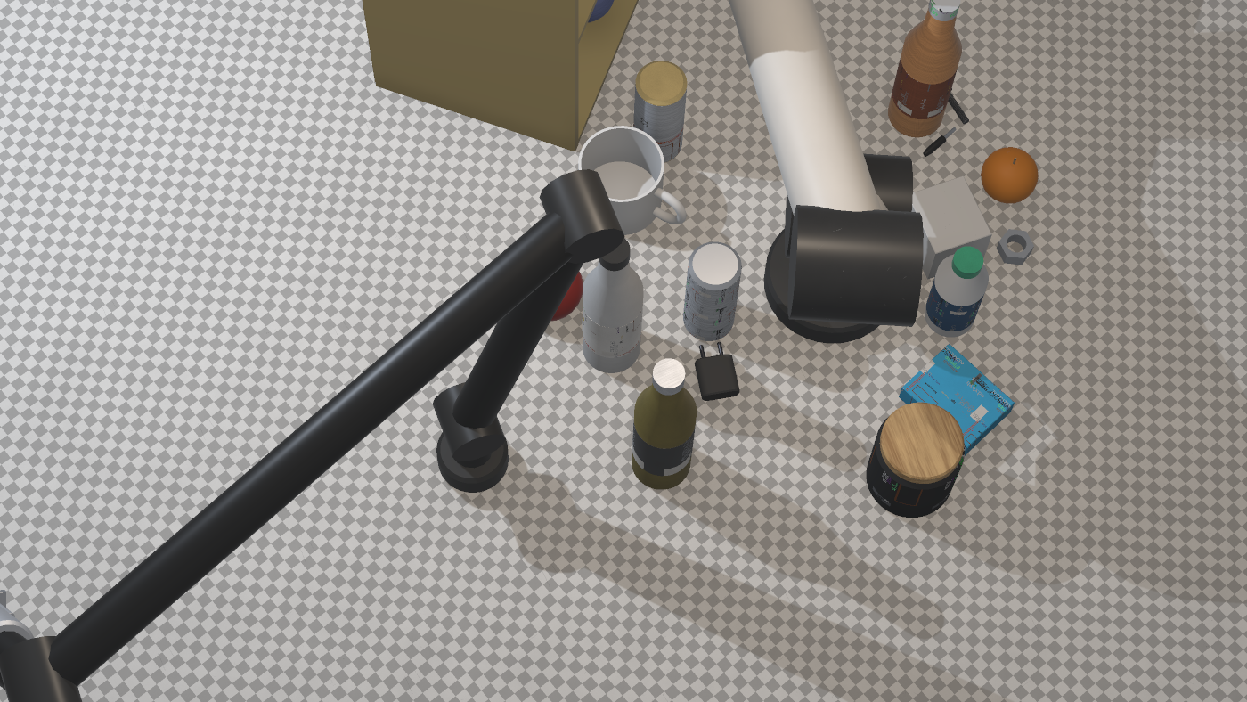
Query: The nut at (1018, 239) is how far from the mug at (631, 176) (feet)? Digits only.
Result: 1.4
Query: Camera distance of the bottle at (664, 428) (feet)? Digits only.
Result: 7.4
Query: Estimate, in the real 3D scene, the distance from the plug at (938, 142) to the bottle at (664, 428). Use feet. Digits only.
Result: 1.7
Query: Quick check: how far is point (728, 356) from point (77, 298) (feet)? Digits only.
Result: 2.2
